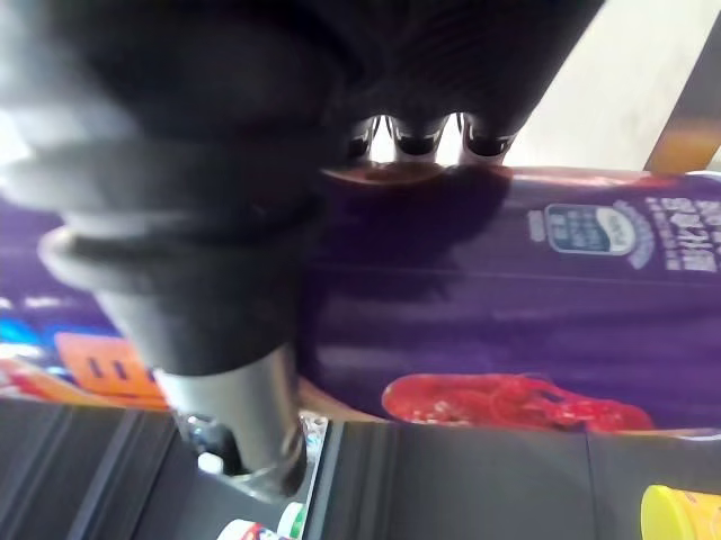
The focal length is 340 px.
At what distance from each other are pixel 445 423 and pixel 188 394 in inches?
2.39

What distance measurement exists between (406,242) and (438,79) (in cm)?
3.3

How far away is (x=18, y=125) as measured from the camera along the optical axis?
0.041 metres

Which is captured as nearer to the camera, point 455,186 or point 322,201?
point 322,201

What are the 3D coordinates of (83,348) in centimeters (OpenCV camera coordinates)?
(-6.4, 1.6, 8.2)

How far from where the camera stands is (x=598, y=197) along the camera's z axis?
8.6 cm

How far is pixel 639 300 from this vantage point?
73 mm

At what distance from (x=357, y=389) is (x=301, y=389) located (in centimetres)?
1.4

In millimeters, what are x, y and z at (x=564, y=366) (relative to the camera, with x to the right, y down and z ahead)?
(48, 19, 76)

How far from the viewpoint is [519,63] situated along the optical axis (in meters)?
0.062

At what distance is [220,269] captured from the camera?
0.170 ft

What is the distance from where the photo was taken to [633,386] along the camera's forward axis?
0.076 m

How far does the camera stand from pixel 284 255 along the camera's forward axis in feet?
0.187

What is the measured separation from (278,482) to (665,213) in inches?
4.52

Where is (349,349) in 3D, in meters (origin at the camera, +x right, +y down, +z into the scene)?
(0.000, 0.016, 0.079)

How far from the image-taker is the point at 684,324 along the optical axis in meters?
0.073

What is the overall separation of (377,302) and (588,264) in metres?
0.048

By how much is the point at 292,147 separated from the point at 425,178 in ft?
0.162

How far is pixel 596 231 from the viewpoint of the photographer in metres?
0.080
